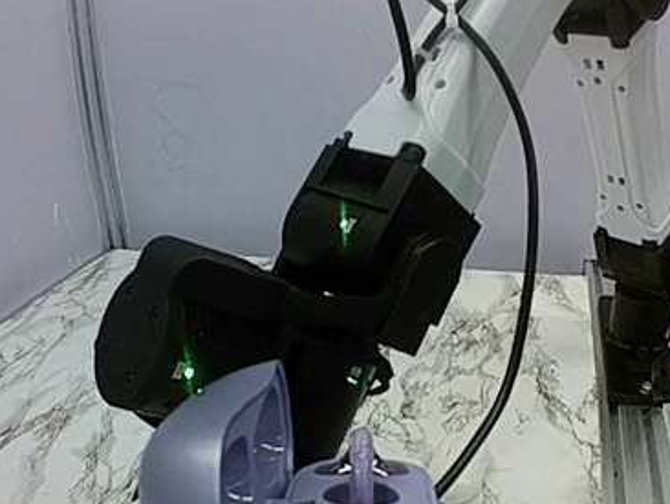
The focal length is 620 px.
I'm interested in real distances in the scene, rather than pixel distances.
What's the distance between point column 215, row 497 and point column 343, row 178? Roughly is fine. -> 238 millimeters
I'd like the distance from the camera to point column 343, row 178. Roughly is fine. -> 298 millimeters
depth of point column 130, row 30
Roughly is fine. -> 860 millimeters
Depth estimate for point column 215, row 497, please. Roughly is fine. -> 70 millimeters
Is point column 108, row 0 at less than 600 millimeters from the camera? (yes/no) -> no
